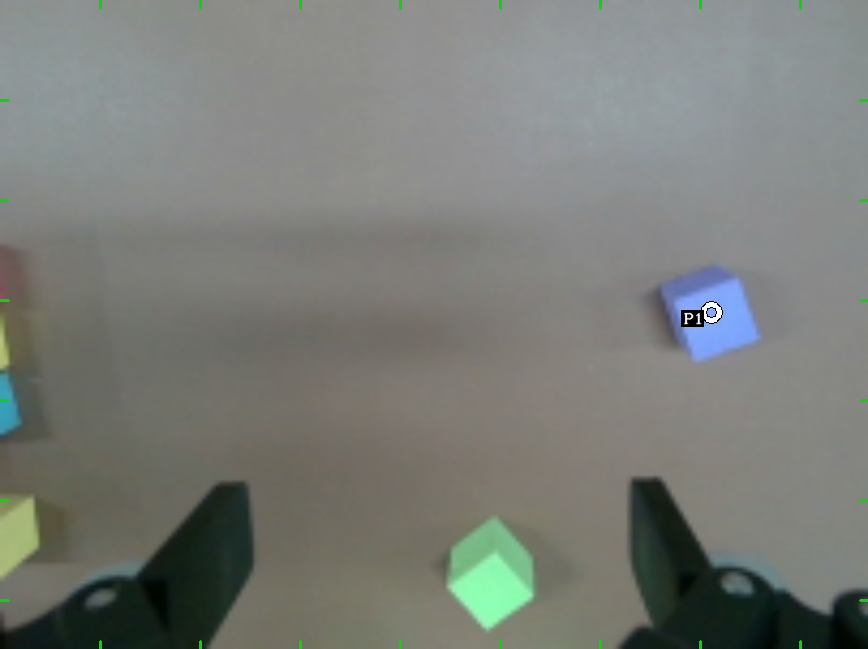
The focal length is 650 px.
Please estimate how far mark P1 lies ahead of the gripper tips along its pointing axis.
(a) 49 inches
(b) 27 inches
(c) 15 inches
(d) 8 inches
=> c
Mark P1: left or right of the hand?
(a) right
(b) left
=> a
